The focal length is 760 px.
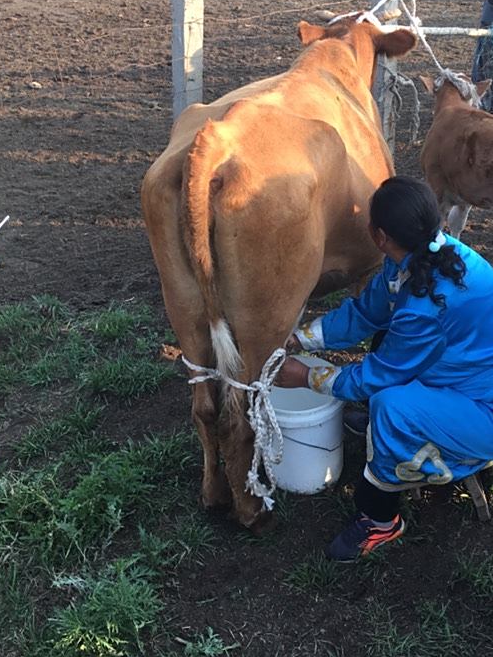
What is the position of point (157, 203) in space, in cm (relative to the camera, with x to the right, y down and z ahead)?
(-30, -43, 258)

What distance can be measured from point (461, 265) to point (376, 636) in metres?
1.30

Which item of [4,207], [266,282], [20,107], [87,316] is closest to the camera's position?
[266,282]

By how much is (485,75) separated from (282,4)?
204 inches

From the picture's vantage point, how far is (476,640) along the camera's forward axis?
259cm

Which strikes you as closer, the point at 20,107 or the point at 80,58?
the point at 20,107

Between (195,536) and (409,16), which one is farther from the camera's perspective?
(409,16)

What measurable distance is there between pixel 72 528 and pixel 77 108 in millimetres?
5421

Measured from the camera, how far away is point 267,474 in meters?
2.89

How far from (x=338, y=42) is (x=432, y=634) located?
2934 millimetres

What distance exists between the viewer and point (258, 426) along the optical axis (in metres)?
2.73

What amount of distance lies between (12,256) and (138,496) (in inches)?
101

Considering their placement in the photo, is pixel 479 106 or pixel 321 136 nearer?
pixel 321 136

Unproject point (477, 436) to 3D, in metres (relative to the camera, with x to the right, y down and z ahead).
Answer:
(0.79, 0.37, 2.59)

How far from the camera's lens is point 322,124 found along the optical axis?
119 inches

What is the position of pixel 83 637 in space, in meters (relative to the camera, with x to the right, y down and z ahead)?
(-0.54, 1.02, 2.54)

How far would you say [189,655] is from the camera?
101 inches

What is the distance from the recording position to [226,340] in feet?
8.60

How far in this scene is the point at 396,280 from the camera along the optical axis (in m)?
2.81

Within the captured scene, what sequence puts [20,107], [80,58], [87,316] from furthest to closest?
1. [80,58]
2. [20,107]
3. [87,316]

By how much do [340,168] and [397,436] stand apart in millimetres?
1155

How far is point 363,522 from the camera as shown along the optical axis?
2822 millimetres

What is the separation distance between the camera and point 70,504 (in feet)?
9.91
